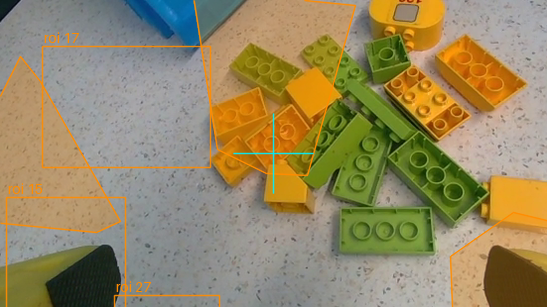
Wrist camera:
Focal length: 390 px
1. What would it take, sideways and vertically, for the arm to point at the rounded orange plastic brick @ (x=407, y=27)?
0.086 m right, then 0.001 m up
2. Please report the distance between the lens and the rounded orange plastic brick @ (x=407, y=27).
0.319 m
